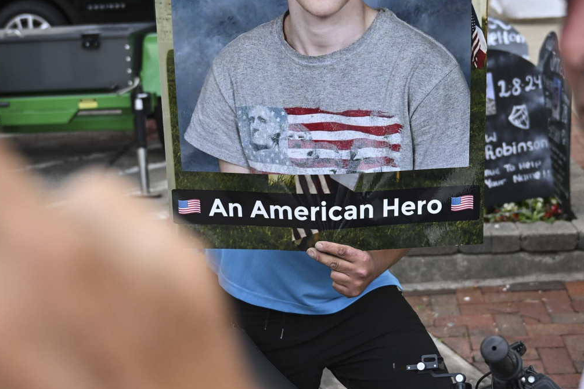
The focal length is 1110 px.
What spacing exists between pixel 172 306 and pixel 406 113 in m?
2.58

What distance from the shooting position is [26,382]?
1.86ft

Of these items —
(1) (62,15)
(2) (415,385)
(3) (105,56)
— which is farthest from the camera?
(1) (62,15)

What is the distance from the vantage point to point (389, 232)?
3127 millimetres

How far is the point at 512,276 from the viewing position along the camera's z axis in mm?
6106

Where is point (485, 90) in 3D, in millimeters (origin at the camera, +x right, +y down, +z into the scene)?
(550, -298, 3168)

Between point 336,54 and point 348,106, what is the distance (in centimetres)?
15

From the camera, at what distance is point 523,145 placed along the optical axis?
21.2 ft

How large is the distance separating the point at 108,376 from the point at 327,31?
8.56 feet

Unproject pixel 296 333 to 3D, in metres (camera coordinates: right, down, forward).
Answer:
(0.01, 0.39, 3.12)

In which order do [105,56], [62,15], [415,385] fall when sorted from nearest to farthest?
1. [415,385]
2. [105,56]
3. [62,15]

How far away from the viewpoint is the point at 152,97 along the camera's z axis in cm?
803

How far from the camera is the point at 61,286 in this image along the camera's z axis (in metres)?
0.58

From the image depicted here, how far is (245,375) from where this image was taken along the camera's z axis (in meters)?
0.68

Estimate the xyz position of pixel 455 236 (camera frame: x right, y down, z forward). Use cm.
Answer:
(47, 12, 320)

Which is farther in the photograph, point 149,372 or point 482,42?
point 482,42

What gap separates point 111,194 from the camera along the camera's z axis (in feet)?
2.14

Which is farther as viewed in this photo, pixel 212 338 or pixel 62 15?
pixel 62 15

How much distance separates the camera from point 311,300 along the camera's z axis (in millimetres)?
3130

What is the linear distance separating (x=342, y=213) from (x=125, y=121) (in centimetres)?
595

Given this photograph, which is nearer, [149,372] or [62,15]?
[149,372]

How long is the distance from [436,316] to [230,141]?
2.78 m

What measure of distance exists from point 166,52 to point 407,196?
0.82 metres
